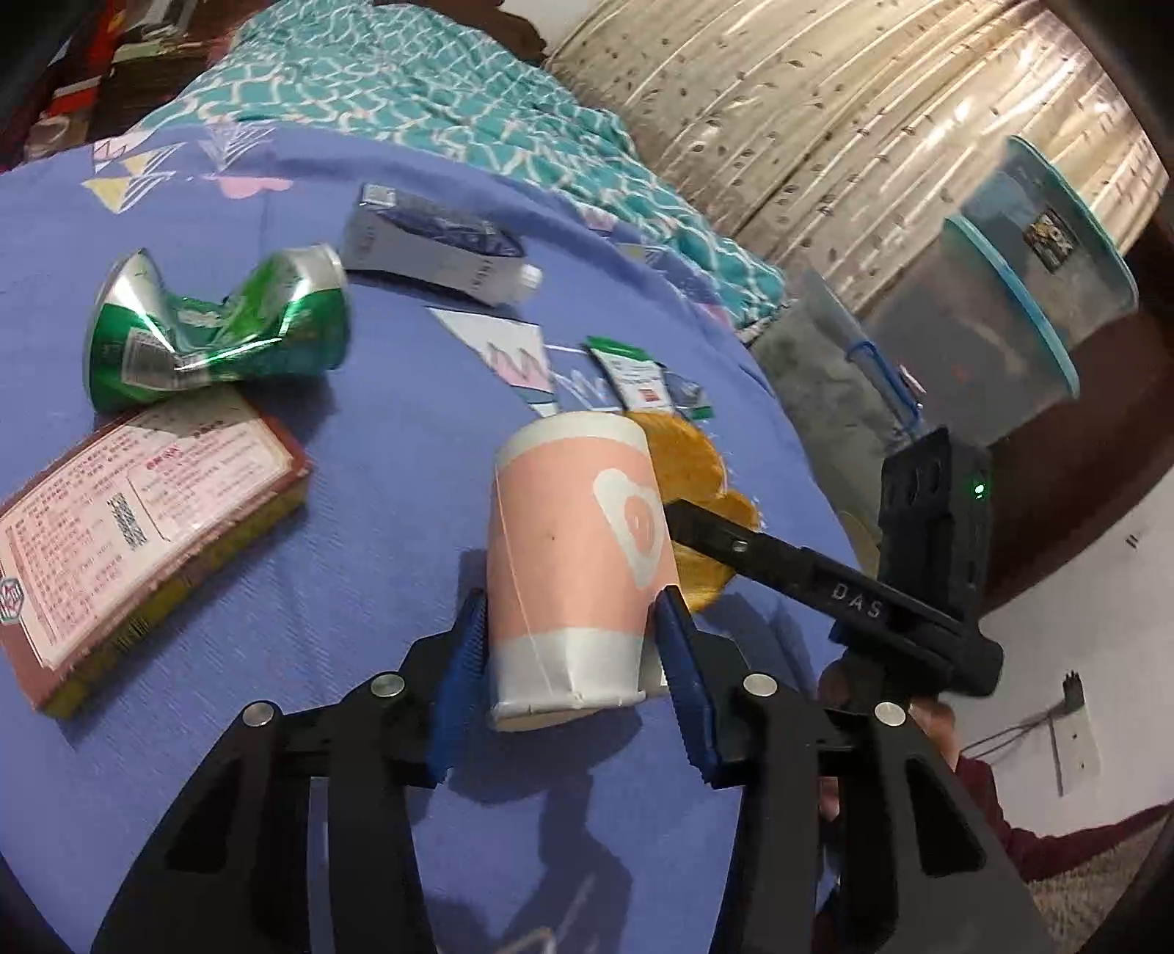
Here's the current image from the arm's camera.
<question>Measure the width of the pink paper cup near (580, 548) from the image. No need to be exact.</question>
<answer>5 cm</answer>
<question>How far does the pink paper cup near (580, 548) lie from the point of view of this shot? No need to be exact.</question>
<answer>11 cm</answer>
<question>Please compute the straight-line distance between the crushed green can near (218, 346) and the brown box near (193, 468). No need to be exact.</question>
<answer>4 cm</answer>
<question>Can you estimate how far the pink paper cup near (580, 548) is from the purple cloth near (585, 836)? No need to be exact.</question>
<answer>12 cm</answer>
